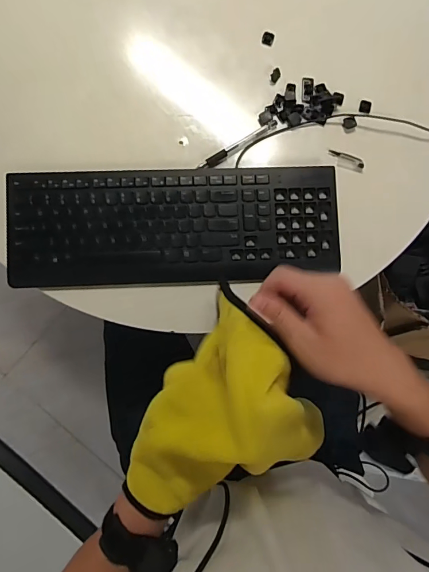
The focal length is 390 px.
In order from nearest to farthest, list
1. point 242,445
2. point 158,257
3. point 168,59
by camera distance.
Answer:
point 242,445
point 158,257
point 168,59

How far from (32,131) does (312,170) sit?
0.368 metres

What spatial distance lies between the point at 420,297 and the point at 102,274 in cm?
64.5

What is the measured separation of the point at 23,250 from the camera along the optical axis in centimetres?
48.0

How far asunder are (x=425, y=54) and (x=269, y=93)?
0.773ft

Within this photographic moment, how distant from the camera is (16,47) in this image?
51.7 centimetres

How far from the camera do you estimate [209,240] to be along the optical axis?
0.491m

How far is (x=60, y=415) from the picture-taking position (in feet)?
3.707

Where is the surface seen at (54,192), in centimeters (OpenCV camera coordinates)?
(-20.2, -11.8, 48.8)

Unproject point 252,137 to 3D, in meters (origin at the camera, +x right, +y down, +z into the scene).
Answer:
(0.050, -0.200, 0.519)

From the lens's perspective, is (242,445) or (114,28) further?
(114,28)

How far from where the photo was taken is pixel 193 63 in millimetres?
538

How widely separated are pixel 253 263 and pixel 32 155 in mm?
315

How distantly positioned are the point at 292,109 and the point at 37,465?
112.5cm

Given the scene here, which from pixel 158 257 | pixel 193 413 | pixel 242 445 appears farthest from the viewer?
pixel 158 257

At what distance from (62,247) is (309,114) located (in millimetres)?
374

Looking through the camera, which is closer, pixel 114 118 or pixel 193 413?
pixel 193 413

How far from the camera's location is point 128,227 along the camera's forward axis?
0.490 m

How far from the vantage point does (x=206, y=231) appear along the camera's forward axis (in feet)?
1.611

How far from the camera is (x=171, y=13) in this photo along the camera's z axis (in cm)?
54.9

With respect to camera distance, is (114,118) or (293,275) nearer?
(293,275)

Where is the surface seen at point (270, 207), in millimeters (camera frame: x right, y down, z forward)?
(73, -101, 500)

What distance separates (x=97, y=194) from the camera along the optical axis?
1.613 ft
